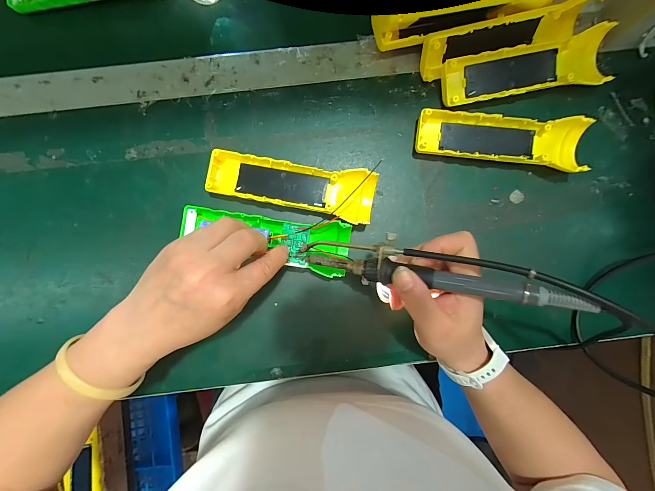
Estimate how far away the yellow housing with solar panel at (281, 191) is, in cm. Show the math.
Endpoints: (208, 166), (374, 198)
True span ≈ 16.8 cm
Span in the image = √((374 - 208)² + (198 - 166)²) = 169 px
Focal length ≈ 300 px
Depth = focal length · true span / span in the image = 300 · 16.8 / 169 = 29.8 cm
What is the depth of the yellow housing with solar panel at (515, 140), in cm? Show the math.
Endpoints: (415, 136), (578, 144)
True span ≈ 16.4 cm
Span in the image = √((578 - 415)² + (144 - 136)²) = 163 px
Depth = focal length · true span / span in the image = 300 · 16.4 / 163 = 30.2 cm
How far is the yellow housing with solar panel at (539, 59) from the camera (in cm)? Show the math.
Endpoints: (441, 91), (597, 52)
True span ≈ 16.2 cm
Span in the image = √((597 - 441)² + (91 - 52)²) = 161 px
Depth = focal length · true span / span in the image = 300 · 16.2 / 161 = 30.2 cm
